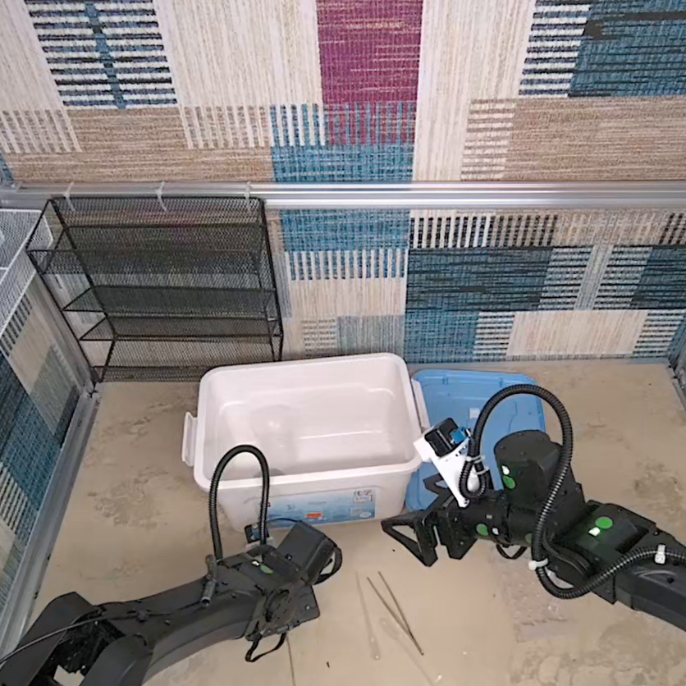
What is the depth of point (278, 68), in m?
0.839
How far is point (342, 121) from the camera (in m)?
0.902
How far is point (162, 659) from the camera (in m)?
0.511
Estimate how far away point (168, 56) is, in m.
0.824
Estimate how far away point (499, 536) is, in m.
0.668
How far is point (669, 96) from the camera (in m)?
0.888
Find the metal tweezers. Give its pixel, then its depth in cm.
(404, 624), 90.1 cm
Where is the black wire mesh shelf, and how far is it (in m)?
(139, 281), 1.109 m
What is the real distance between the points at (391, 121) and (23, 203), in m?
0.570
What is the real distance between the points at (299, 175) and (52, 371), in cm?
58.6
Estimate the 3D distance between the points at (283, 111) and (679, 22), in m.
0.538
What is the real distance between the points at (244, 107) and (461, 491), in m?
0.623
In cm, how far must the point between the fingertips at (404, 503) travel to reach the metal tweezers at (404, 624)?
22.7
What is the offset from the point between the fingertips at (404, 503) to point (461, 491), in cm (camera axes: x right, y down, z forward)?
5.6, -2.4, -9.8
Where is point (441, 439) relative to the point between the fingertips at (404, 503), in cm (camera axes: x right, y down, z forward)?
3.3, -8.2, -10.6
